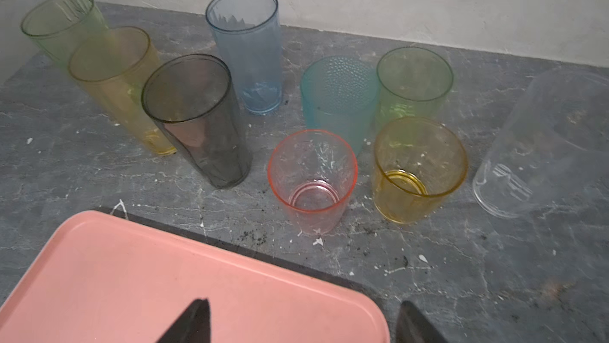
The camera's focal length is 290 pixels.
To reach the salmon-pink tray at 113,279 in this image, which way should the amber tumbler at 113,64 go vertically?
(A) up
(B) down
(B)
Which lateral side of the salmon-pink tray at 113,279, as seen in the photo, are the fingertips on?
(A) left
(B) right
(B)
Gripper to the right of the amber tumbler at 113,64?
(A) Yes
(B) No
(A)
